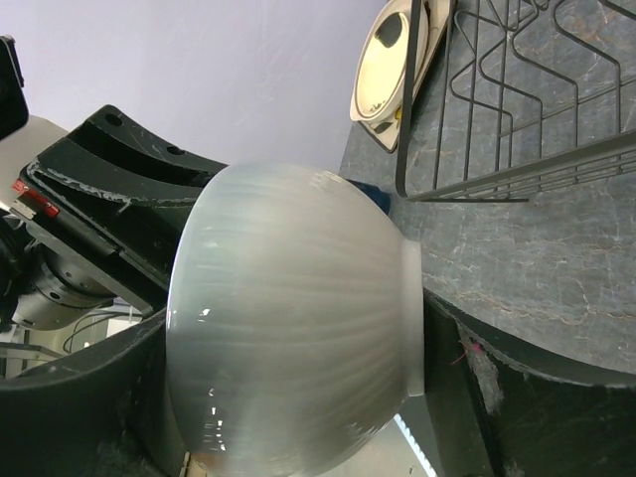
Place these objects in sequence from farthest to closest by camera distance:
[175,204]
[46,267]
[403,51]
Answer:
[403,51] > [46,267] > [175,204]

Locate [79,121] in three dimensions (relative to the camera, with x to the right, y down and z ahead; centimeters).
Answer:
(-43.1, -21.5, 70.2)

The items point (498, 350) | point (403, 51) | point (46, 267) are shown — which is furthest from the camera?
point (403, 51)

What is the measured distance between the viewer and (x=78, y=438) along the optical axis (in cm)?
6.3

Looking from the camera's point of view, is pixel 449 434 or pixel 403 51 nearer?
pixel 449 434

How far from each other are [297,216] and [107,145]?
131 millimetres

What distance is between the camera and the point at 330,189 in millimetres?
122

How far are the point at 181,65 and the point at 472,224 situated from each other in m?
0.603

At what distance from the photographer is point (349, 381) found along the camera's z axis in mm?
102

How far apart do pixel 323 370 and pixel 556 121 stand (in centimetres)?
33.4

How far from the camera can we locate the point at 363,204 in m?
0.125

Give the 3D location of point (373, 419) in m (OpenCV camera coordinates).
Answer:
(0.016, 0.051, 0.110)

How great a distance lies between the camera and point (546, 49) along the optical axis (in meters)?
0.351

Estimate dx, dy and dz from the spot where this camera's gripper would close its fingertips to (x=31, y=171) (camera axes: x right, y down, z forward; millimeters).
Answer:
(-117, -49, 11)

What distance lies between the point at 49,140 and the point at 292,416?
0.194 metres

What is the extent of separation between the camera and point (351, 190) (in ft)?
0.417

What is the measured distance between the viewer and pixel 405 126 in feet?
1.138

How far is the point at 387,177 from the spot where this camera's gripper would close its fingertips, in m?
0.476

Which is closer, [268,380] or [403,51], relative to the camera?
[268,380]

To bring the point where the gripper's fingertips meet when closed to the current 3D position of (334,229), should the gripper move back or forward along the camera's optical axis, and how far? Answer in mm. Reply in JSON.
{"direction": "back", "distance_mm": 37}

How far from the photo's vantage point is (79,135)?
0.611 ft

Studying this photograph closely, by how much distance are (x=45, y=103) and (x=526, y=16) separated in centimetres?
74.8

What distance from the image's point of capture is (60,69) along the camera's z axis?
2.193ft

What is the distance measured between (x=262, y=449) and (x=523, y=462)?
0.061 metres

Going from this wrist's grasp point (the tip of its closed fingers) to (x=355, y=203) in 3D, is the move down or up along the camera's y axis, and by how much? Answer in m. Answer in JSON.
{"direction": "up", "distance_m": 0.032}

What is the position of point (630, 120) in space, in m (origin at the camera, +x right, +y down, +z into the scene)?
(0.222, -0.084, 0.271)

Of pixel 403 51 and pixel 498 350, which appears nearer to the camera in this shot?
pixel 498 350
